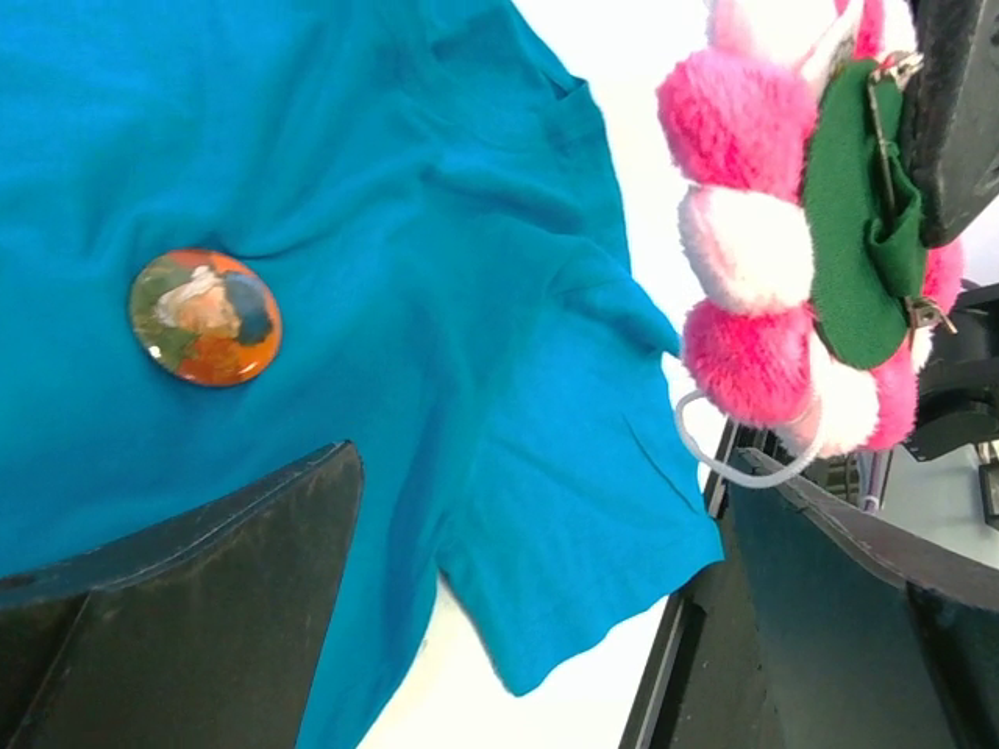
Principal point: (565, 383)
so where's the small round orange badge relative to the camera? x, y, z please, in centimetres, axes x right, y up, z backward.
-10.8, 2.1, -20.0
